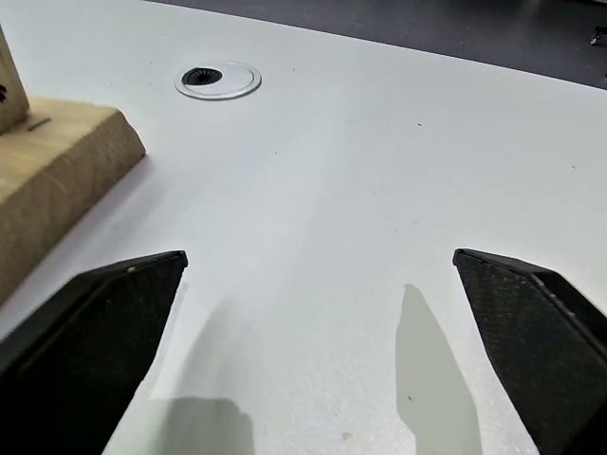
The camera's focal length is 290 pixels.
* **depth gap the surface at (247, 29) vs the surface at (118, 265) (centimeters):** 19.7
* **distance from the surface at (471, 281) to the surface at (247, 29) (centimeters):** 30.2
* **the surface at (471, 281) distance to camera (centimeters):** 9.0
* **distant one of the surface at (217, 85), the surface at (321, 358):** surface at (217, 85)
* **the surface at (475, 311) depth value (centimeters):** 8.8
